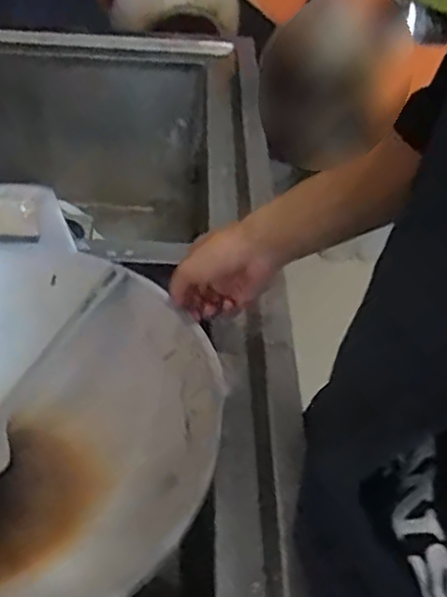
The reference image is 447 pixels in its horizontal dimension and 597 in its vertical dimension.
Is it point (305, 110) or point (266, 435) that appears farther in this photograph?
point (305, 110)

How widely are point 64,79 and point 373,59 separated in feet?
2.669

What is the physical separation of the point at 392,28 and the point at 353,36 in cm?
10.9

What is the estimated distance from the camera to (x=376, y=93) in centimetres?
173.2

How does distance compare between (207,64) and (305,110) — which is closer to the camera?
(207,64)

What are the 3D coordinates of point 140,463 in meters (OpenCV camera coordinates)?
(-0.077, 0.154, 0.602)

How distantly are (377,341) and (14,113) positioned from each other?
102.4 cm

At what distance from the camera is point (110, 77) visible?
1395 mm

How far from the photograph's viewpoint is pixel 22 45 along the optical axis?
3.867 feet

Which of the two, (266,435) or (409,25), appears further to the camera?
(409,25)

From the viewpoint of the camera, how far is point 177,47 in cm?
118.9

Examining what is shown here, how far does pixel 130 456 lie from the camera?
0.617 m

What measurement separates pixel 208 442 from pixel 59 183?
42.00 inches

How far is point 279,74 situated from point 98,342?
1.151 meters

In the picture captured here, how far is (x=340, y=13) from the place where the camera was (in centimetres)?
167.3

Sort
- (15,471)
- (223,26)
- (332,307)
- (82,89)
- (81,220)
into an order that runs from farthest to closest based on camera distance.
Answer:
(223,26) → (82,89) → (81,220) → (332,307) → (15,471)

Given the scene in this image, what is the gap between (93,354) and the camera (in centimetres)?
70.7

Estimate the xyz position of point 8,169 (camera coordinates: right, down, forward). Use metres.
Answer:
(-0.443, -0.264, 1.369)

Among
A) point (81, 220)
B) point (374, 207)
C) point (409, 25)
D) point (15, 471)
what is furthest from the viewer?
point (409, 25)

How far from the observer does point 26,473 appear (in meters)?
0.664

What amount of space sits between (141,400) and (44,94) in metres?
0.862

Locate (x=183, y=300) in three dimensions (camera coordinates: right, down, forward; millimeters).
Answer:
(-40, 3, 668)

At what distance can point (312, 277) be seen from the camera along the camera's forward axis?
2.495 feet
